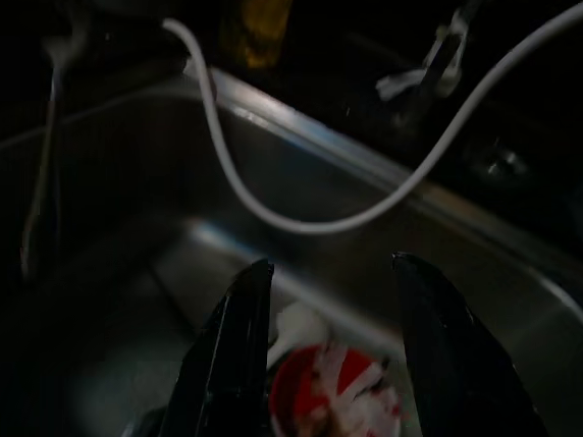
**which of the spot at (108,91) and the spot at (166,157) does the camera see from farther away**
The spot at (166,157).

**Estimate depth: the spot at (151,181). [cm]**
48.3 centimeters.

**Let me know the depth of the spot at (288,139). [cm]**
43.6 centimeters.

**does the spot at (330,408) sit further than 20 centimeters away from the lens**
Yes.

**How far is the spot at (307,80) away from the spot at (330,408), in cm?**
35.4 centimeters.

